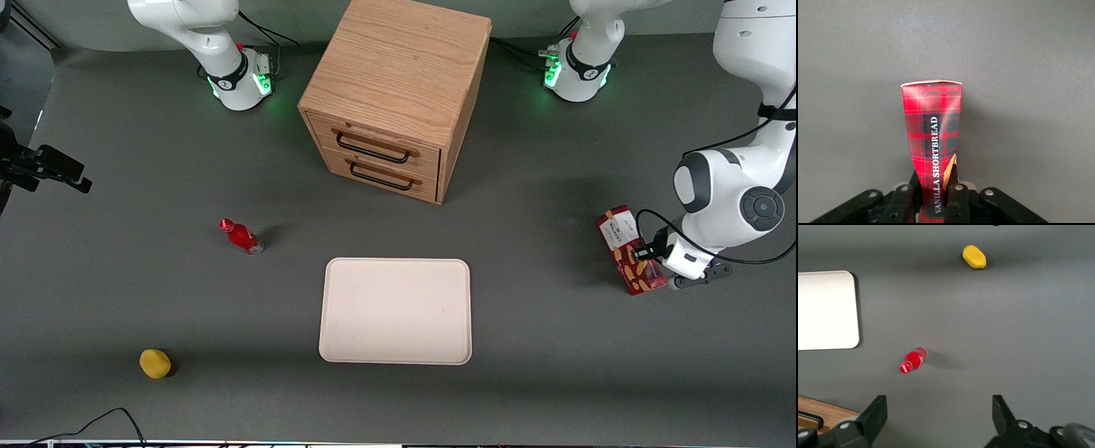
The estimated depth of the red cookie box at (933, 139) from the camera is 118 mm.
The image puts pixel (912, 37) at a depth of 209 mm.
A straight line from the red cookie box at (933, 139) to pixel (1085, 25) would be 225 mm long.
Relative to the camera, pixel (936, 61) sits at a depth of 215 mm.
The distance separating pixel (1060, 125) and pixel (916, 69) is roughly 197 mm.
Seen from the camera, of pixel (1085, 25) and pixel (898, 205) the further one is pixel (1085, 25).
